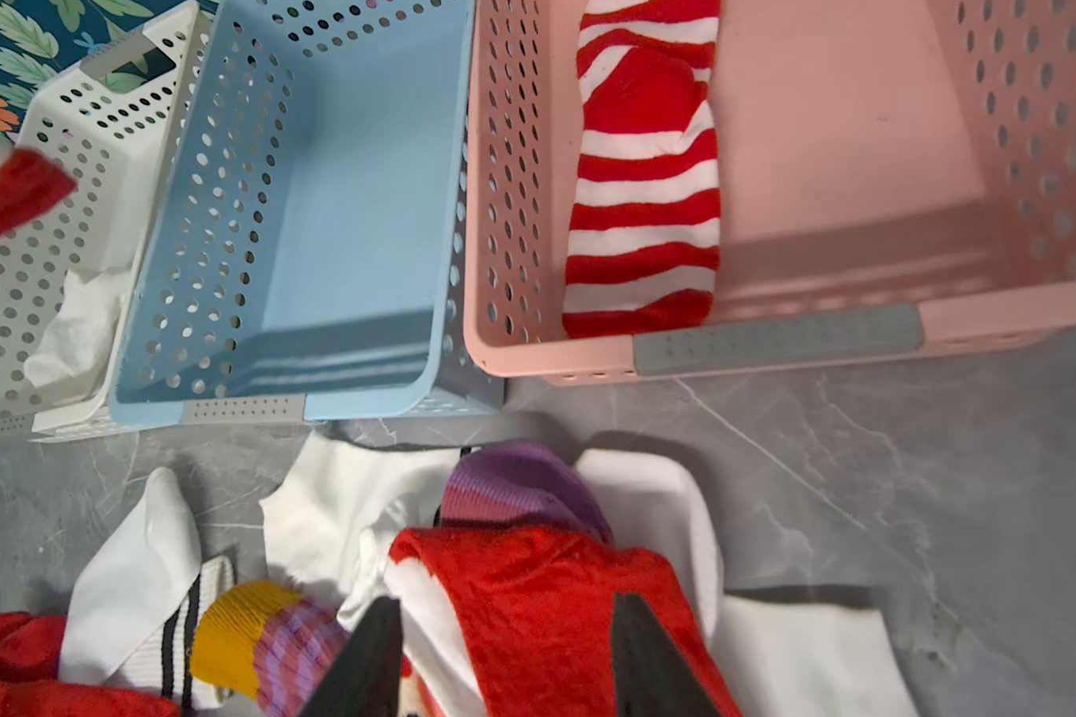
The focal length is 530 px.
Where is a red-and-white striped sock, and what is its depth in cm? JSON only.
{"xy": [643, 245], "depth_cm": 26.3}
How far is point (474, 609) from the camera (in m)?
0.202
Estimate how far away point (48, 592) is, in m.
0.387
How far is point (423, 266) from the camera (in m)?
0.331
